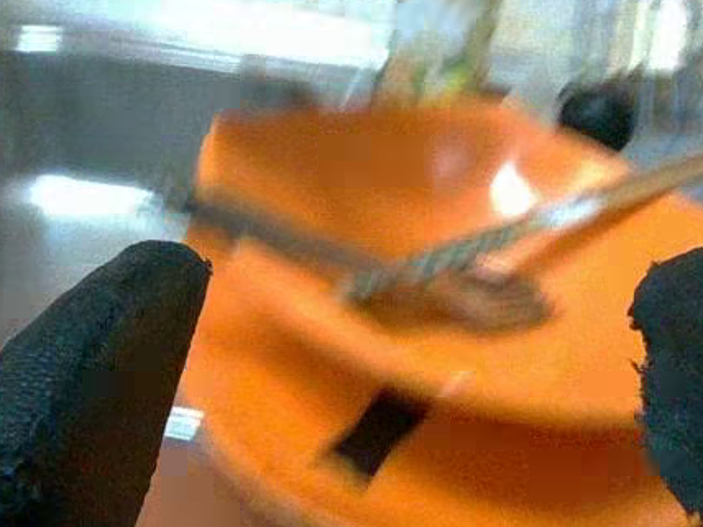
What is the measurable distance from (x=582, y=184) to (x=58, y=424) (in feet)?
0.863

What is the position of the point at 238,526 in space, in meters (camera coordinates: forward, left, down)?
(0.183, 0.030, 0.070)

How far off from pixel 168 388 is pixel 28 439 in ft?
0.103

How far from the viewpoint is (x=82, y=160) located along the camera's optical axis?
58.4 cm

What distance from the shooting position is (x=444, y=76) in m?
0.478

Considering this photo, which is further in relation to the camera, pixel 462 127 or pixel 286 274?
pixel 462 127

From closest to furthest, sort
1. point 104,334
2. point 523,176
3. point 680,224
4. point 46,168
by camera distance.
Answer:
1. point 104,334
2. point 680,224
3. point 523,176
4. point 46,168

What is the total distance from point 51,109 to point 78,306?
0.557 metres

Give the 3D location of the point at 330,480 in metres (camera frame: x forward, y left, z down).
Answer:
(0.184, 0.005, 0.058)

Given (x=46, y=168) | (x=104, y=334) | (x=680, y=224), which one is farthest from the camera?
(x=46, y=168)

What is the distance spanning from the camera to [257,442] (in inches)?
7.34

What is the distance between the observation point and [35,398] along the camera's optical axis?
6.4 centimetres

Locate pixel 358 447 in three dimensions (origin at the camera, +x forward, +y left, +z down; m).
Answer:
(0.198, -0.002, 0.054)

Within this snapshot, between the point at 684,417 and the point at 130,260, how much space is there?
77mm

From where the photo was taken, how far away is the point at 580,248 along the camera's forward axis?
0.910 ft

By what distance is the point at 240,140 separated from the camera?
0.235 m

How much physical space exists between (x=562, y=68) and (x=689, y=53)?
12.6 centimetres

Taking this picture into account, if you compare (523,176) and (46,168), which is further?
(46,168)

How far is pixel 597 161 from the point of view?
0.940ft

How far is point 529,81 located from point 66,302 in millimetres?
509

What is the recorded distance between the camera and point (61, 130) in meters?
0.573

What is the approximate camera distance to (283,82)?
52.0 cm

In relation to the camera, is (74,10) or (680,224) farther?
(74,10)
